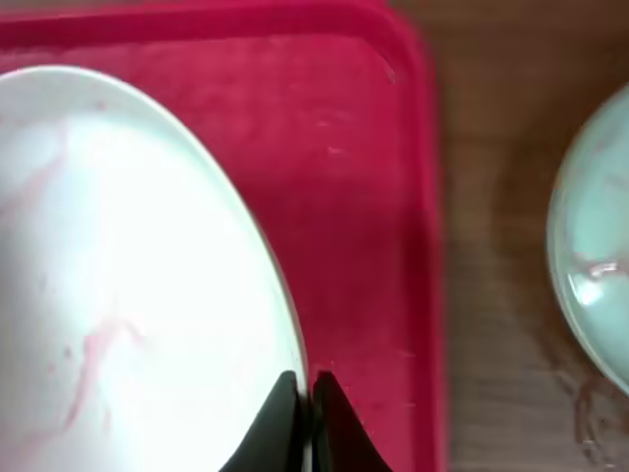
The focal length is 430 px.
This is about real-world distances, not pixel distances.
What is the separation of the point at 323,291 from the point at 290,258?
24 millimetres

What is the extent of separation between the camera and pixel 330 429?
66 mm

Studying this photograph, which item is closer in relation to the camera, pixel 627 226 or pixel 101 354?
pixel 101 354

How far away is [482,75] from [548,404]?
0.579 feet

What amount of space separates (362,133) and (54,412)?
0.18m

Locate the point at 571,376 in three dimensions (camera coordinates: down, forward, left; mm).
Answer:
(73, 221, -134)

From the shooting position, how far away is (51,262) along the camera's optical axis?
0.13 m

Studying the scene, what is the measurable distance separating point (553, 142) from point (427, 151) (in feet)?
0.23

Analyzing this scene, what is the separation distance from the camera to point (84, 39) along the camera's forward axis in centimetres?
23.0

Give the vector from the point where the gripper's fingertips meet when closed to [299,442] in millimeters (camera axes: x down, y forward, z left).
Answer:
(2, -20, 1)

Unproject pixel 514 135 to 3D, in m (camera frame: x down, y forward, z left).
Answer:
(-0.053, 0.227, -0.106)

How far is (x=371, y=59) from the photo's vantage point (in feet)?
0.75

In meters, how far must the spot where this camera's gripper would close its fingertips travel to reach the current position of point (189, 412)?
0.04

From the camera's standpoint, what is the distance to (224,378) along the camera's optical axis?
0.349 feet

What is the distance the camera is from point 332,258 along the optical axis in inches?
8.87

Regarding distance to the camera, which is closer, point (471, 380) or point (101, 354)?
point (101, 354)

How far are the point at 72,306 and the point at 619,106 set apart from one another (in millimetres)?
253

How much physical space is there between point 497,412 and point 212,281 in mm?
187

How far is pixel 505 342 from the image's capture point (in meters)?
0.22

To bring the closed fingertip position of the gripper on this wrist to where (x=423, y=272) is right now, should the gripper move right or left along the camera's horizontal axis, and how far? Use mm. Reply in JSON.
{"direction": "right", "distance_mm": 58}

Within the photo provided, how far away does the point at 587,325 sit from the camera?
0.22 meters

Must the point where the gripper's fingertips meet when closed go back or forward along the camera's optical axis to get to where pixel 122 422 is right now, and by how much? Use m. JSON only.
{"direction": "forward", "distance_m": 0.030}

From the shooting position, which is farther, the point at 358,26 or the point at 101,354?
the point at 358,26

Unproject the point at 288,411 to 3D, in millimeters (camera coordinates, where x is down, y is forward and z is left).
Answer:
(30, 73, 4)

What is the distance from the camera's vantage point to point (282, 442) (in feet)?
0.21
